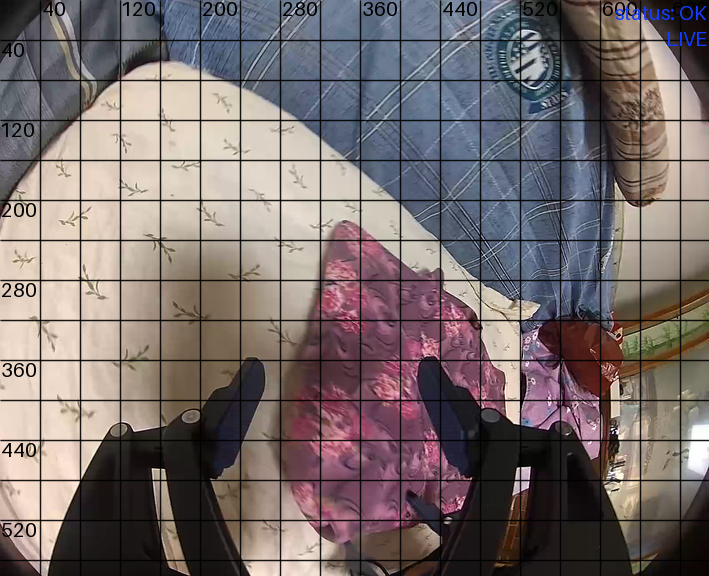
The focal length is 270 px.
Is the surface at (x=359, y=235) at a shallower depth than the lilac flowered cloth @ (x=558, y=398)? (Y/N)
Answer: Y.
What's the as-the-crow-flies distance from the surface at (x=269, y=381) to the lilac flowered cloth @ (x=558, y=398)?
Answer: 74.2 centimetres.
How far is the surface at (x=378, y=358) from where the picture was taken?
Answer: 20.2 centimetres.
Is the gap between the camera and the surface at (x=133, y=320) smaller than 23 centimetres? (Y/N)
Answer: Y.
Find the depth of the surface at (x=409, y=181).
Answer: 31.2 centimetres.
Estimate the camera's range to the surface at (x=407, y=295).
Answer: 26.6 centimetres.
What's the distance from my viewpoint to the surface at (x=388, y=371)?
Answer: 20.5 centimetres.
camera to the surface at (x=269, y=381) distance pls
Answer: 17.3 centimetres.
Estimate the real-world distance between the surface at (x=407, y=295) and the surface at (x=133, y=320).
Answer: 23.6 centimetres.
